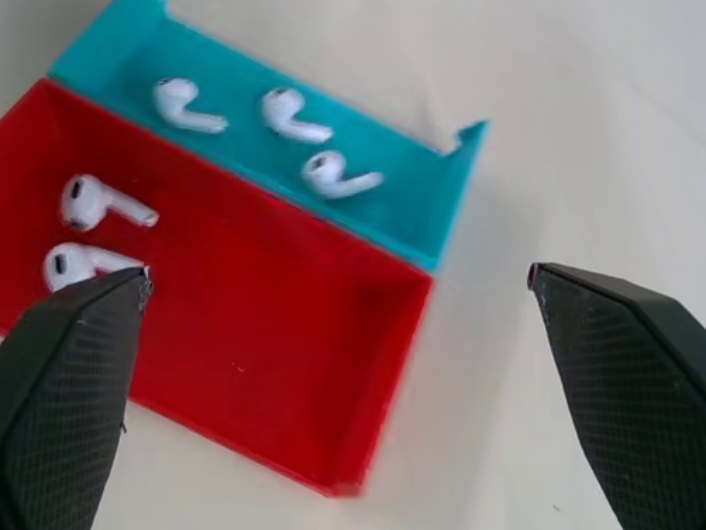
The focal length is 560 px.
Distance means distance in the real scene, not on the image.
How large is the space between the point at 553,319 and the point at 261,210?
0.128 metres

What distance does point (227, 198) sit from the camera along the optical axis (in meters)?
0.205

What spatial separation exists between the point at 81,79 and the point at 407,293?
0.151 meters

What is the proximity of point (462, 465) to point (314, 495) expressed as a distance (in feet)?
0.171

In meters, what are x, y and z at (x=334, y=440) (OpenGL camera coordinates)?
(-0.007, -0.060, -0.194)

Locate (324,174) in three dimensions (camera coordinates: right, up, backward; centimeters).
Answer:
(-1.2, 3.8, -22.8)

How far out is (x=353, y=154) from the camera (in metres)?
0.247

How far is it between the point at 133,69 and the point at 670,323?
223 millimetres

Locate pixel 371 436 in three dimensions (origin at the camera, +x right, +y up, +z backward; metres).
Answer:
(0.006, -0.055, -0.182)

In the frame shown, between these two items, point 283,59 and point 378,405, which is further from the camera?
point 283,59

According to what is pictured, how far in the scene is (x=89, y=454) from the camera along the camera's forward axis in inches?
2.96

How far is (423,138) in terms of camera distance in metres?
0.264

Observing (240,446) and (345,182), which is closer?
(240,446)

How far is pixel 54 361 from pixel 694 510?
0.076 m

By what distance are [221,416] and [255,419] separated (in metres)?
0.011

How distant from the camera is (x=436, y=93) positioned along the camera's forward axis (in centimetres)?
27.9

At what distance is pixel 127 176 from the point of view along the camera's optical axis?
0.209 m

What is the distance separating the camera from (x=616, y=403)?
0.261 ft

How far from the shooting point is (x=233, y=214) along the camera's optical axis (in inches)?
8.32

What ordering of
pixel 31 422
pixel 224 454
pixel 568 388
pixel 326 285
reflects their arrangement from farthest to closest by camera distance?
pixel 326 285, pixel 224 454, pixel 568 388, pixel 31 422

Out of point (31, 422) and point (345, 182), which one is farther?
point (345, 182)

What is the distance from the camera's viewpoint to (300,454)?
0.619 feet

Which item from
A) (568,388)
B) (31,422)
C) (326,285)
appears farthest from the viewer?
(326,285)
